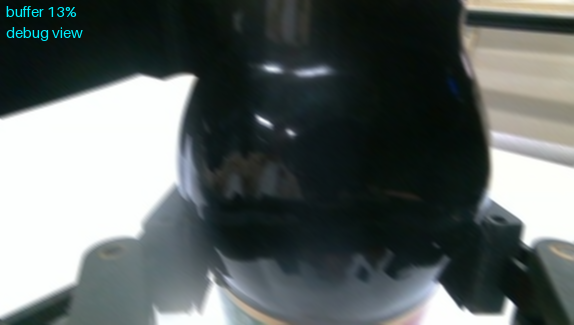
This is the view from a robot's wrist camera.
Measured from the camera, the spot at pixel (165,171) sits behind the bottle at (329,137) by 28.2 cm.
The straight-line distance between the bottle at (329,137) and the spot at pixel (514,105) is 151.4 cm.
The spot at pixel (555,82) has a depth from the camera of 115.1 cm.
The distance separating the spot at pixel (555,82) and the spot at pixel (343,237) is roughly 150.0 cm.
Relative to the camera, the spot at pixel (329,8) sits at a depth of 5.1 cm.
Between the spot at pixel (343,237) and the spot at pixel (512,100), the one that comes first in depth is the spot at pixel (343,237).
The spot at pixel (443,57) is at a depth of 5.3 cm.
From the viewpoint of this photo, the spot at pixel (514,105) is 124.9 cm away.
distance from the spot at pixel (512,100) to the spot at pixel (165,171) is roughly 139.5 cm
